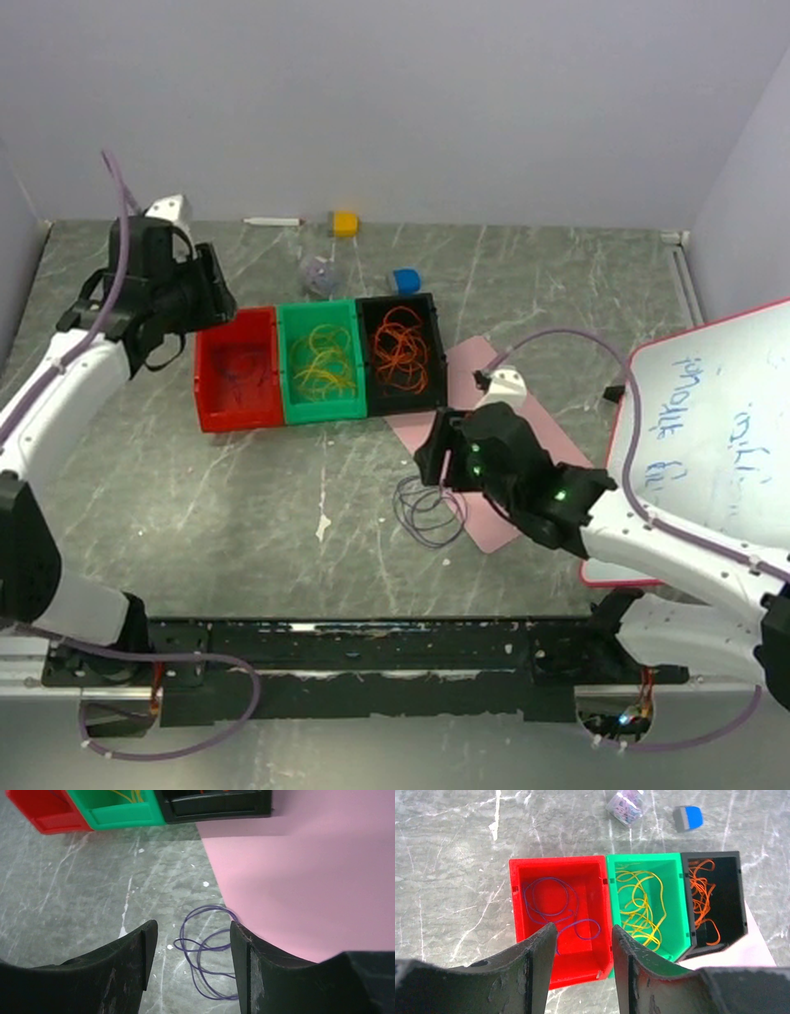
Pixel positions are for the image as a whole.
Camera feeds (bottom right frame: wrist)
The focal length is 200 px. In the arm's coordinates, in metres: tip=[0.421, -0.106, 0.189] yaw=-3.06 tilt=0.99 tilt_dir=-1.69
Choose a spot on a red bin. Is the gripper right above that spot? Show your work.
Red bin: at (535, 870)
Where the gripper would land: (555, 922)
Error right in the image ≈ -0.035 m
Error up in the image ≈ 0.066 m
Image right, in the arm's axes = (cos(yaw), sin(yaw)) = (cos(-3.06), sin(-3.06)) = (-0.997, -0.082)
Image up, in the arm's axes = (-sin(yaw), cos(yaw)) = (0.082, -0.997)
Move = error right × image right + error up × image up = -0.035 × (-0.997, -0.082) + 0.066 × (0.082, -0.997) = (0.040, -0.063) m
Goal = tip + move = (0.421, -0.106) + (0.040, -0.063) = (0.461, -0.169) m
Length of the move = √(0.040² + (-0.063)²) = 0.075 m
Lined up (within 0.02 m)? 0.075 ≥ 0.02, so no
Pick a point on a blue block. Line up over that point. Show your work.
Blue block: at (688, 816)
Where the gripper would land: (555, 922)
Error right in the image ≈ 0.241 m
Error up in the image ≈ 0.200 m
Image right, in the arm's axes = (cos(yaw), sin(yaw)) = (cos(-3.06), sin(-3.06)) = (-0.997, -0.082)
Image up, in the arm's axes = (-sin(yaw), cos(yaw)) = (0.082, -0.997)
Move = error right × image right + error up × image up = 0.241 × (-0.997, -0.082) + 0.200 × (0.082, -0.997) = (-0.224, -0.219) m
Goal = tip + move = (0.421, -0.106) + (-0.224, -0.219) = (0.197, -0.325) m
Length of the move = √((-0.224)² + (-0.219)²) = 0.313 m
Lined up to begin with (within 0.02 m)? 0.313 ≥ 0.02, so no
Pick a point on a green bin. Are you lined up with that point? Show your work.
Green bin: at (670, 867)
Where the gripper would land: (555, 922)
Error right in the image ≈ 0.166 m
Error up in the image ≈ 0.086 m
Image right, in the arm's axes = (cos(yaw), sin(yaw)) = (cos(-3.06), sin(-3.06)) = (-0.997, -0.082)
Image up, in the arm's axes = (-sin(yaw), cos(yaw)) = (0.082, -0.997)
Move = error right × image right + error up × image up = 0.166 × (-0.997, -0.082) + 0.086 × (0.082, -0.997) = (-0.158, -0.099) m
Goal = tip + move = (0.421, -0.106) + (-0.158, -0.099) = (0.263, -0.205) m
Length of the move = √((-0.158)² + (-0.099)²) = 0.186 m
Lined up (within 0.02 m)? 0.186 ≥ 0.02, so no
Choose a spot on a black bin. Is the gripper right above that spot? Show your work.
Black bin: at (732, 878)
Where the gripper would land: (555, 922)
Error right in the image ≈ 0.289 m
Error up in the image ≈ 0.077 m
Image right, in the arm's axes = (cos(yaw), sin(yaw)) = (cos(-3.06), sin(-3.06)) = (-0.997, -0.082)
Image up, in the arm's axes = (-sin(yaw), cos(yaw)) = (0.082, -0.997)
Move = error right × image right + error up × image up = 0.289 × (-0.997, -0.082) + 0.077 × (0.082, -0.997) = (-0.282, -0.100) m
Goal = tip + move = (0.421, -0.106) + (-0.282, -0.100) = (0.139, -0.206) m
Length of the move = √((-0.282)² + (-0.100)²) = 0.299 m
Lined up (within 0.02 m)? 0.299 ≥ 0.02, so no
